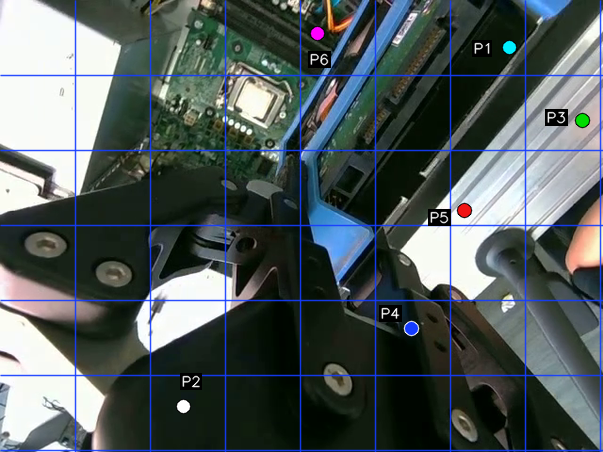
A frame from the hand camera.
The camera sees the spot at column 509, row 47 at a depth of 10.9 cm.
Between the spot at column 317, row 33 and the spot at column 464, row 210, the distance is 29.5 cm.
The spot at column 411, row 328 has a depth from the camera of 9.0 cm.
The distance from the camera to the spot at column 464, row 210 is 49.6 cm.
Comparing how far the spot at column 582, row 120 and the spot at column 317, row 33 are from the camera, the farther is the spot at column 582, row 120.
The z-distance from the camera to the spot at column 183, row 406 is 5.5 cm.
